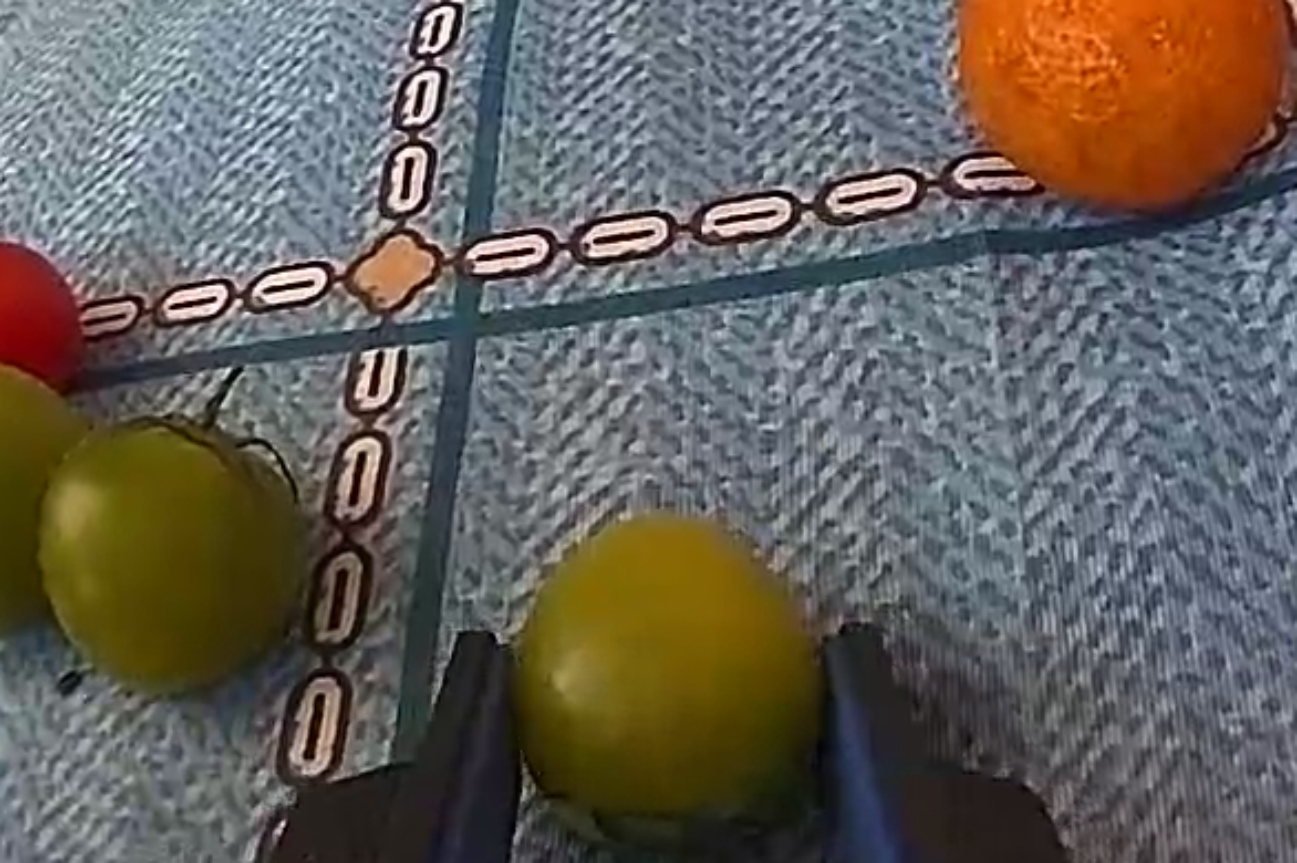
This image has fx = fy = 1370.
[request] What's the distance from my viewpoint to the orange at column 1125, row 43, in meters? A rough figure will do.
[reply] Around 0.14 m.
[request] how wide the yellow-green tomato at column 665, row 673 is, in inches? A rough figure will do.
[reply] Something like 1 in.
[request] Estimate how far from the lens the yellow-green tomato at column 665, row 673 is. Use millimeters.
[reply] The yellow-green tomato at column 665, row 673 sits about 109 mm away.
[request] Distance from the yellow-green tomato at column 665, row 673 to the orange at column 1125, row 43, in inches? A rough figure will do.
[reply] About 3 in, straight-line.
